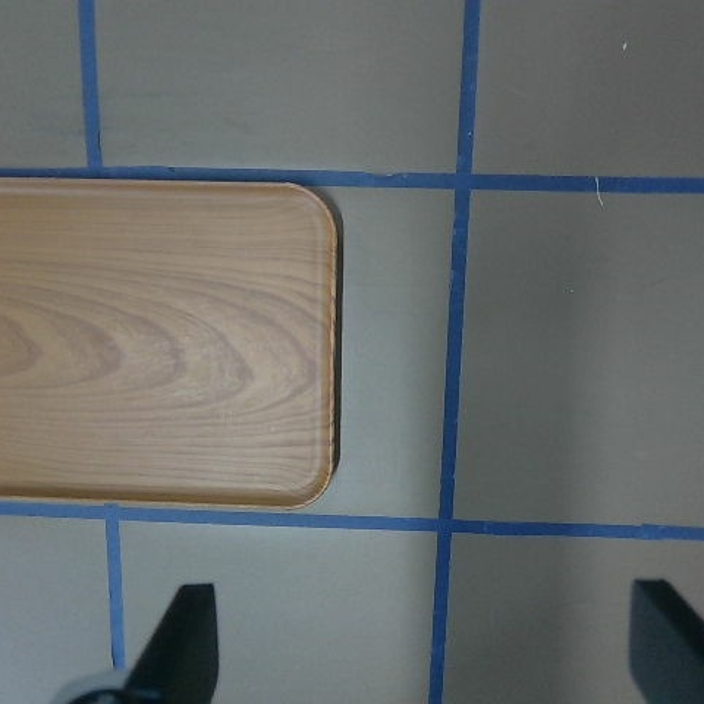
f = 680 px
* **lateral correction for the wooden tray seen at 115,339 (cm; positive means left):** 18.6
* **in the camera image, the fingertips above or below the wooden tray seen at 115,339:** below
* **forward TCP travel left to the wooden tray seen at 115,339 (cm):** 31.3
